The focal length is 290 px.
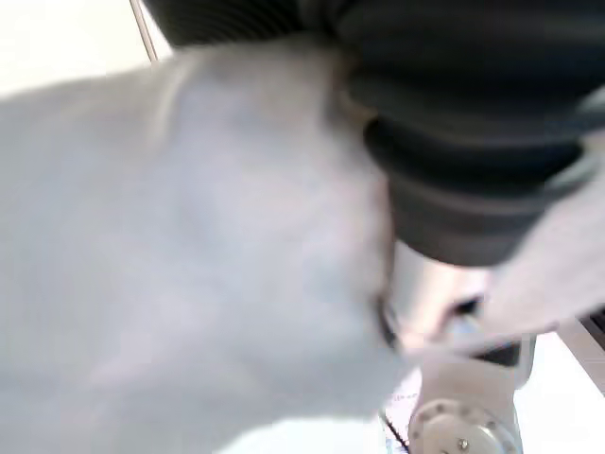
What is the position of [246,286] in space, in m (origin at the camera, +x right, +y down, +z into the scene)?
(-0.019, 0.013, 0.087)

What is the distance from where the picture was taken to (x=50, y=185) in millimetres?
78

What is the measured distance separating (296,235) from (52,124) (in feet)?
0.230

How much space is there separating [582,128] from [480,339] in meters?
0.060

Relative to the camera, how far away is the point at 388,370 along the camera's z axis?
100 mm

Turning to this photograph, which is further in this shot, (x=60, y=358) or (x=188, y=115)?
(x=60, y=358)

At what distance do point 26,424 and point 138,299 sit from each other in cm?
5.9

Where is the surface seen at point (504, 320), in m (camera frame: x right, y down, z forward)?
(0.057, 0.022, 0.085)

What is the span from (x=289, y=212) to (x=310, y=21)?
4.3 cm

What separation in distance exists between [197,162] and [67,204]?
0.039 m

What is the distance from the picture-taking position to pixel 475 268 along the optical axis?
6.8 centimetres

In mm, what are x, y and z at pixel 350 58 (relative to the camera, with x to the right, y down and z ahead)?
(9, -41, 65)

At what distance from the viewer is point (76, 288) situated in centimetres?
8.5

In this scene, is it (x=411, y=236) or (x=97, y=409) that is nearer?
(x=411, y=236)

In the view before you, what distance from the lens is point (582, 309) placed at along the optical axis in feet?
0.320

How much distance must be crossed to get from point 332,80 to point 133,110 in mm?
50

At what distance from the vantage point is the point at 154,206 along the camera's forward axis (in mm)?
79

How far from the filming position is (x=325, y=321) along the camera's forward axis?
3.56 inches

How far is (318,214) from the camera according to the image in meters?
0.078

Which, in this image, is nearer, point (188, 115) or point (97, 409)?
point (188, 115)

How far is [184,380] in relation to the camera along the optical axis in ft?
0.324
